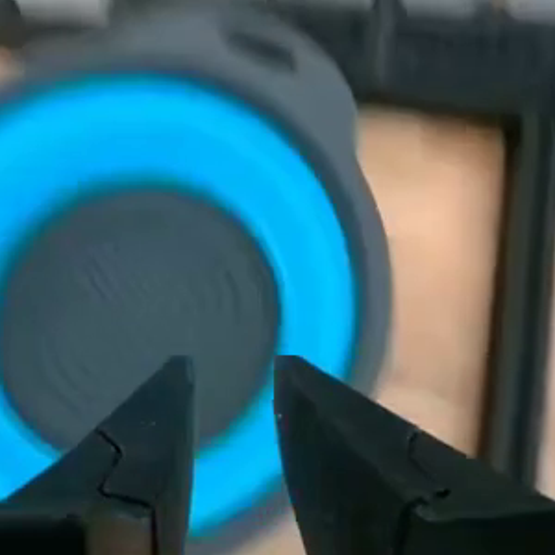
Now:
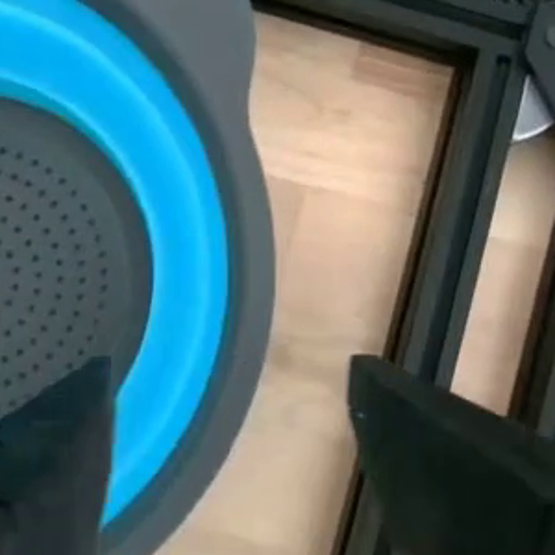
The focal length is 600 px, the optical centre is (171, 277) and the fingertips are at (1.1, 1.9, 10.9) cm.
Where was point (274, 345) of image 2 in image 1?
[394, 368]
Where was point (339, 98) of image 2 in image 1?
[415, 162]
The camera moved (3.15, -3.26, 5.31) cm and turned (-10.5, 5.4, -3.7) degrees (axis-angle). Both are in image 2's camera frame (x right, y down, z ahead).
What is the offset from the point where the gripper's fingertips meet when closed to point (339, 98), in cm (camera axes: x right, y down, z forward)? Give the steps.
In image 1: (415, 162)
Lens distortion: small
Without the rotation = (415, 162) rotated by (10.5, -5.4, 3.7) degrees = (372, 64)
Shift in y = 64 - 98 = -34 px
Pixels from centre = 64 - 277 = -213 px
Depth = (focal length × move down - pixels from centre × move ahead) / shift = (600 × (-3.26) - (-213) × 5.31) / (-34) = (-1956 - (-1131.03)) / (-34) = -824.97 / (-34) = 24.3 cm
Right of the camera = (x - centre x) × depth / focal length = (339 - 171) × 24.3 / 600 = 6.8 cm
Down from the camera = (y - centre y) × depth / focal length = (98 - 277) × 24.3 / 600 = -7.2 cm
From the fingertips = (right, down, depth) - fingertips = (6.8, -7.2, 24.3) - (1.1, 1.9, 10.9) = (5.7, -9.1, 13.4) cm
Would the fingertips close on that exact spot? no
